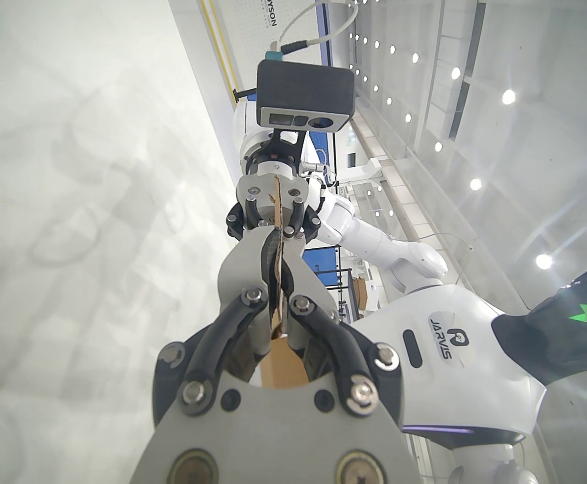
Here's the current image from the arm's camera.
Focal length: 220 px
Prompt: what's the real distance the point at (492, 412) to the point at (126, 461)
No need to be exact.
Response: 52 centimeters

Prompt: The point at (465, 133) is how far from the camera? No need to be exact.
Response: 380 centimeters

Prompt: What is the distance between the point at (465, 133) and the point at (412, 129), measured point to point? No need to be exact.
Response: 155 centimeters

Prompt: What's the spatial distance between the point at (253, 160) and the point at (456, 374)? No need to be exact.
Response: 45 centimeters

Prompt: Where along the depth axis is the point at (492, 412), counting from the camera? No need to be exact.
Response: 31 centimeters

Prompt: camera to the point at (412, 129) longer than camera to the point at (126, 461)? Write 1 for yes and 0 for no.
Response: 1

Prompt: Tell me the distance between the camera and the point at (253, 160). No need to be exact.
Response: 25 centimeters

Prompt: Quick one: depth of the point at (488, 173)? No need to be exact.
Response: 350 centimeters

